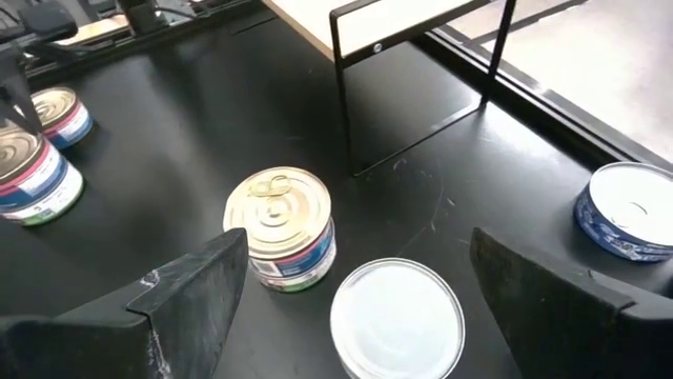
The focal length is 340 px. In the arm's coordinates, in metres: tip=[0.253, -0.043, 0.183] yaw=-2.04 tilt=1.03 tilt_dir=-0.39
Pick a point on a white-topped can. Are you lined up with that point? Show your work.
White-topped can: at (398, 315)
Spot straight below the gripper: (380, 347)
Error right in the image ≈ 0.013 m
Error up in the image ≈ 0.020 m
Image right, in the arm's axes = (cos(yaw), sin(yaw)) = (cos(-2.04), sin(-2.04)) = (-0.452, -0.892)
Image up, in the arm's axes = (-sin(yaw), cos(yaw)) = (0.892, -0.452)
Move = error right × image right + error up × image up = 0.013 × (-0.452, -0.892) + 0.020 × (0.892, -0.452) = (0.012, -0.021) m
Goal = tip + move = (0.253, -0.043) + (0.012, -0.021) = (0.265, -0.064) m
Distance to move = √(0.012² + (-0.021)²) = 0.024 m
Lined up (within 0.02 m)? 0.024 ≥ 0.02, so no
